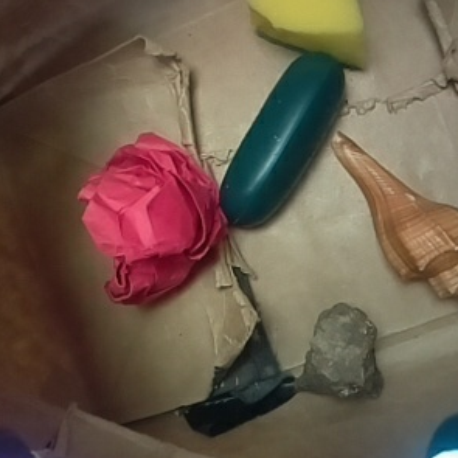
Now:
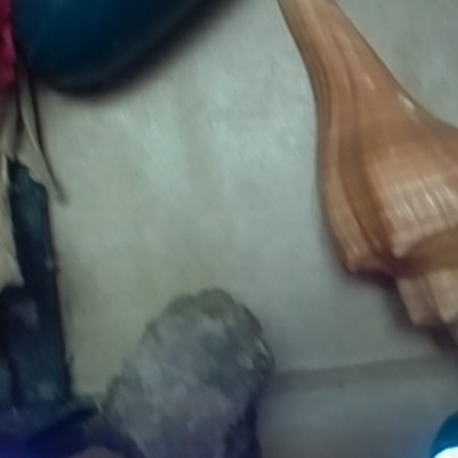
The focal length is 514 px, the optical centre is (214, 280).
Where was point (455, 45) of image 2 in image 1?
[431, 152]
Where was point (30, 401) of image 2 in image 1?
[263, 377]
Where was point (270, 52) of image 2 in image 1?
[338, 182]
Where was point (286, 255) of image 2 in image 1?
[371, 277]
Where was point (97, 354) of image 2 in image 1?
[288, 348]
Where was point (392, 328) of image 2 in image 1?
[434, 301]
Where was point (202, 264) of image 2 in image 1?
[330, 292]
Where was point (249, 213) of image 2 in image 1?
[347, 262]
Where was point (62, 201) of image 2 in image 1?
[255, 278]
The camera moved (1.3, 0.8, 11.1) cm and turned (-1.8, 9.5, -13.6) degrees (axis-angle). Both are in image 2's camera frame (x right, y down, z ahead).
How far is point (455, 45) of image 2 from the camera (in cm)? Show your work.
Same point in image 1: (431, 152)
Lens distortion: too large to triangulate
Depth by eye ≈ 10.2 cm
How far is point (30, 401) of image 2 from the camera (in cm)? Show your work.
Same point in image 1: (263, 377)
Lens distortion: small
Corrected for the turn = (263, 377) rotated by (1.8, -9.5, 13.6) degrees = (156, 359)
Parallax in x = 156 - 30 = 126 px
Pixels from centre = 156 - 214 = -58 px
Depth = (focal length × move right - pixels from centre × move ahead) / parallax = (514 × 1.3 - (-58) × 11.1) / 126 = (668.2 - (-643.8)) / 126 = 1312 / 126 = 10.4 cm
